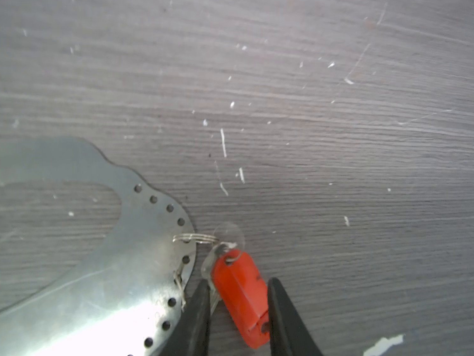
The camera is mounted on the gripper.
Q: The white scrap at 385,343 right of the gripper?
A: yes
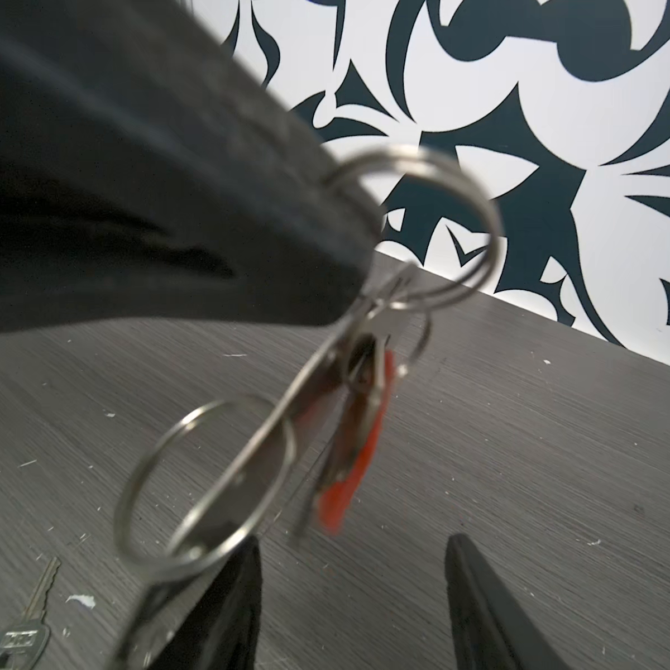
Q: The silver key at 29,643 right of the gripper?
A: no
